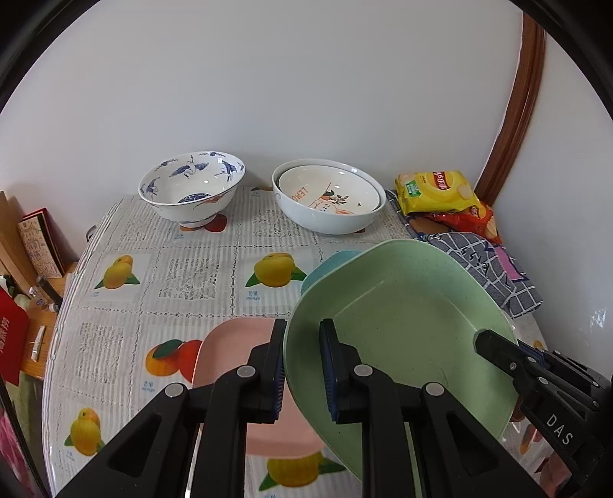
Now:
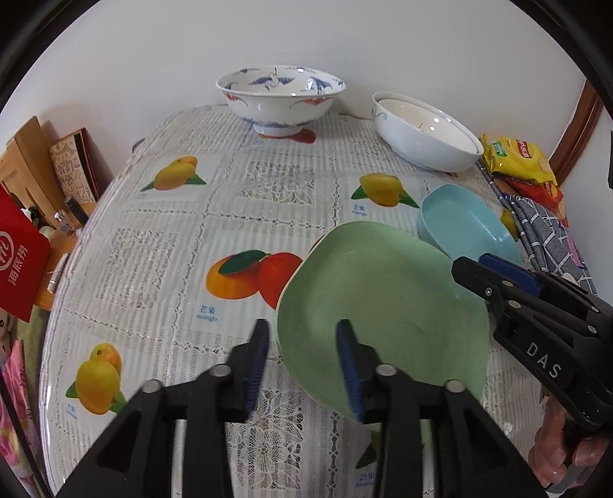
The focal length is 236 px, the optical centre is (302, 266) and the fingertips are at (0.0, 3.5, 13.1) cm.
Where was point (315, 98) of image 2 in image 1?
[212, 197]
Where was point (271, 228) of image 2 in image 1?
[185, 321]
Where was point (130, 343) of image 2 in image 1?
[103, 407]
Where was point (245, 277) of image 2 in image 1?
[170, 360]
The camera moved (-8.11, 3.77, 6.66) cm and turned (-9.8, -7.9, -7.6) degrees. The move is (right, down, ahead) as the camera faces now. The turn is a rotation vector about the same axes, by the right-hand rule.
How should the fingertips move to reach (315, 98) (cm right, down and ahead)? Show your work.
Match in image 1: (212, 197)
Lens distortion: too large to triangulate
Depth ≈ 22.1 cm
Right of the camera ≈ 1.5 cm
Down from the camera ≈ -19.4 cm
From the fingertips = (right, down, depth) - fingertips = (1.5, -19.4, 22.1) - (0.0, 3.5, 13.1) = (1.5, -22.9, 9.0) cm
Would the fingertips close on that exact spot? no
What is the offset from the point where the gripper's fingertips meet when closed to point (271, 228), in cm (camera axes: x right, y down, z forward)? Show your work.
Match in image 1: (185, 321)
Lens distortion: too large to triangulate
Depth ≈ 21.1 cm
Right of the camera = (x - centre x) * depth / focal length = (271 - 302) * 21.1 / 236 = -2.8 cm
Down from the camera = (y - centre y) * depth / focal length = (228 - 266) * 21.1 / 236 = -3.4 cm
From the fingertips = (right, down, depth) - fingertips = (-2.8, -3.4, 21.1) - (0.0, 3.5, 13.1) = (-2.8, -6.9, 8.0) cm
Would the fingertips close on that exact spot? no
